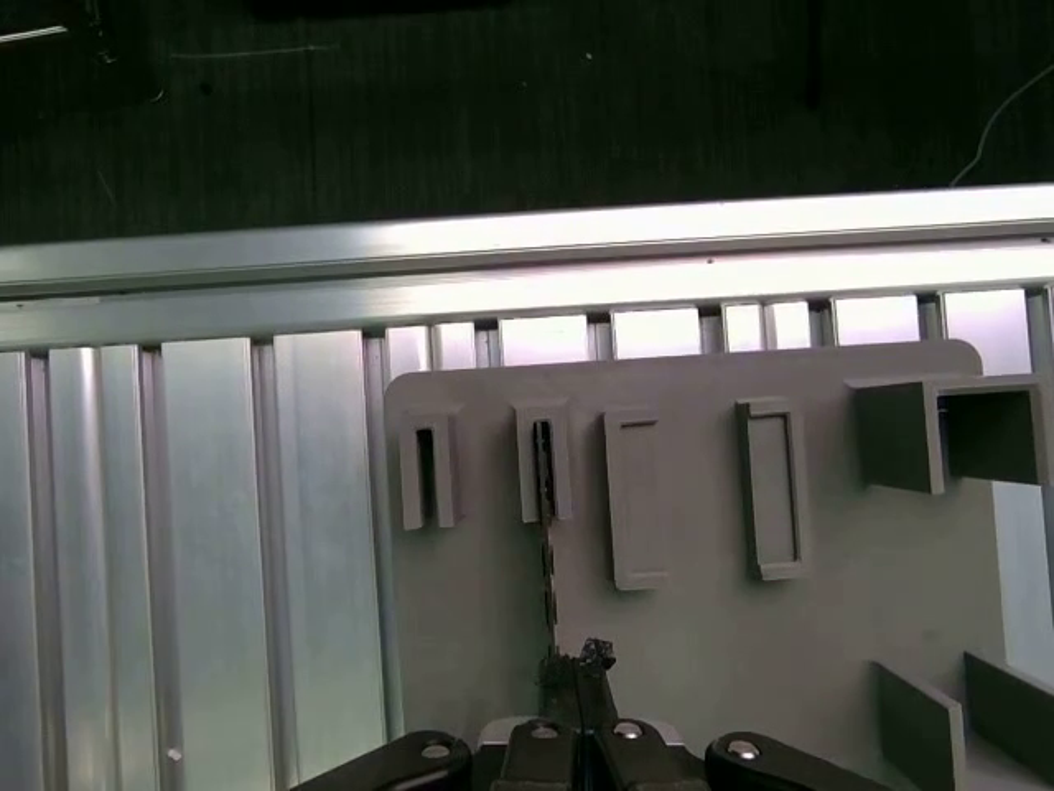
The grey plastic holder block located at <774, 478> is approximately 2 centimetres in width.
